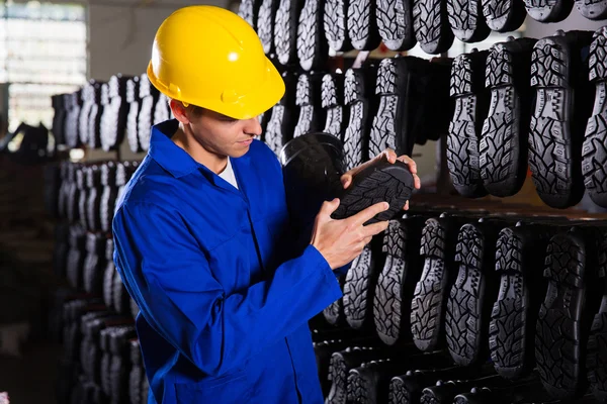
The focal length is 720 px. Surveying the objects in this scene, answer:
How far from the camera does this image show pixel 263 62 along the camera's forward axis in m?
1.60

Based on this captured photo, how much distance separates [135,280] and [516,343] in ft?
3.24

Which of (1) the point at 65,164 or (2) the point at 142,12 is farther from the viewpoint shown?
(2) the point at 142,12

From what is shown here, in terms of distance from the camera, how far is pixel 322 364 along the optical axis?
2545 mm

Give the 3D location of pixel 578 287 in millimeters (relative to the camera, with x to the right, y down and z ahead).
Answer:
(631, 196, 1646)

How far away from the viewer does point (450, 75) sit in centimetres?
215

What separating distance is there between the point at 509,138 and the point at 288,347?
0.77 metres

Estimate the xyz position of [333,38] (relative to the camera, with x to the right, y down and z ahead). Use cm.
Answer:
(10, -57, 251)

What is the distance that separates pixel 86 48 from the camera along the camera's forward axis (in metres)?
9.73

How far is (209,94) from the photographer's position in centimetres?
149

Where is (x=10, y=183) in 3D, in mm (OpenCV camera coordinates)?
(-2743, -175, 6711)

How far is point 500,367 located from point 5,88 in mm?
7482

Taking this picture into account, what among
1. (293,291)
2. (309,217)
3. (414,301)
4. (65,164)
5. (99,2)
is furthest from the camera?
(99,2)

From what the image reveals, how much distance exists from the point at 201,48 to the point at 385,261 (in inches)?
42.0

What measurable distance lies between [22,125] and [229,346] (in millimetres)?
5574

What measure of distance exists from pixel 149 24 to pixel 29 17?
155 cm

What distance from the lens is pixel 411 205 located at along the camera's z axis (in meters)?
2.50

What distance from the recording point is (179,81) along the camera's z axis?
4.99 feet

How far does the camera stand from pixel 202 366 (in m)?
1.43

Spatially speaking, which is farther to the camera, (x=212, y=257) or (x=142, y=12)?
(x=142, y=12)

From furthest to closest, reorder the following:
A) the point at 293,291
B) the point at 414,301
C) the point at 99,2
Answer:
the point at 99,2
the point at 414,301
the point at 293,291

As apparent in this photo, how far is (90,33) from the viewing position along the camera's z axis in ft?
31.7

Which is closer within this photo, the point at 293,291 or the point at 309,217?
the point at 293,291
